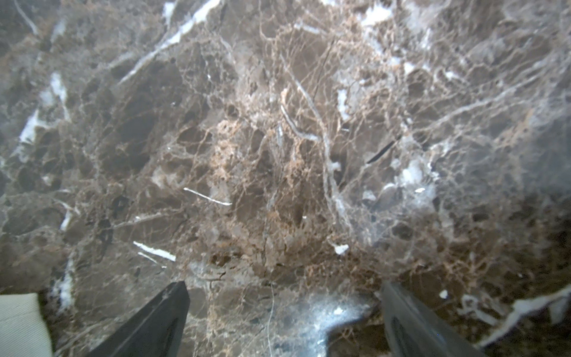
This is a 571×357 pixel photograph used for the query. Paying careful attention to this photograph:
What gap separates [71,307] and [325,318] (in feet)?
0.48

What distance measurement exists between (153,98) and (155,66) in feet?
0.06

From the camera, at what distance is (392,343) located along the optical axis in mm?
86

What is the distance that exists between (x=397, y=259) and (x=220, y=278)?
96 mm

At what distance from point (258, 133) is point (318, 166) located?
1.46 inches

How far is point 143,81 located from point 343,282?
0.15 m

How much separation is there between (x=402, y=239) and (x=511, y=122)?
78 mm

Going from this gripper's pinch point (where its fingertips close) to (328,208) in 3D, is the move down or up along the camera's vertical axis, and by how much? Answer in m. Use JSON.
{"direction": "up", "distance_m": 0.035}

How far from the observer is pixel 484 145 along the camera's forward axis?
0.335ft

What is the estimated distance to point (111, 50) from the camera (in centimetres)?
11.5

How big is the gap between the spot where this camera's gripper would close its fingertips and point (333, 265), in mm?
30

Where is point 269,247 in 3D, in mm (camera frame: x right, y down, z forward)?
(-7, 36, 109)

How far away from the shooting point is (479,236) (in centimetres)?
10.3

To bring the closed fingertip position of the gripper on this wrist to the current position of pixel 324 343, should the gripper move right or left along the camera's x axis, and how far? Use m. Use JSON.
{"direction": "right", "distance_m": 0.022}

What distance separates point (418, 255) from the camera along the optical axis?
0.10m

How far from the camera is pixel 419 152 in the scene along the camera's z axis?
0.10 meters

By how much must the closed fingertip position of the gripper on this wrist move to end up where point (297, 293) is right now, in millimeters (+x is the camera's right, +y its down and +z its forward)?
(8, 8, 13)

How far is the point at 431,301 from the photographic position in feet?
0.34

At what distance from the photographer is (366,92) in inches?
4.16

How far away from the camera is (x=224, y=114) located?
11.1 centimetres

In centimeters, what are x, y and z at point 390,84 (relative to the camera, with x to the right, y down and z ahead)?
(5.6, -4.6, 10.5)

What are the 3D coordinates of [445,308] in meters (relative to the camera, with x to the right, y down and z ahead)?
(0.085, 0.063, 0.104)
